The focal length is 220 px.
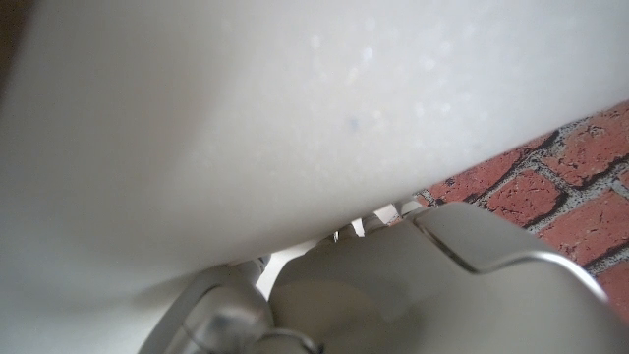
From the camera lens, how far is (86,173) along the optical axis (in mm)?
54

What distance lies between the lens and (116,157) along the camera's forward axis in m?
0.053

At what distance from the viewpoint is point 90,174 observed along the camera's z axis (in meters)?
0.054

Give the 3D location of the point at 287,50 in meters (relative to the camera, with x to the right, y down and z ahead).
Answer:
(-0.005, -0.027, 0.048)

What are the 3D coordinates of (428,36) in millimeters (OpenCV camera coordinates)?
(29, -32, 53)

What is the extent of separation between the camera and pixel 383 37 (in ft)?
0.167

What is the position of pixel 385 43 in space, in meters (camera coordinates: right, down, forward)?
(0.018, -0.030, 0.051)

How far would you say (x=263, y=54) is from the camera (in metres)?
0.047

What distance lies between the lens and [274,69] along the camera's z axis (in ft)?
0.155

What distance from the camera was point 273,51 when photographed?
4.8 cm

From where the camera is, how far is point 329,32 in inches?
1.95

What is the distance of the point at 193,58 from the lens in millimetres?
45
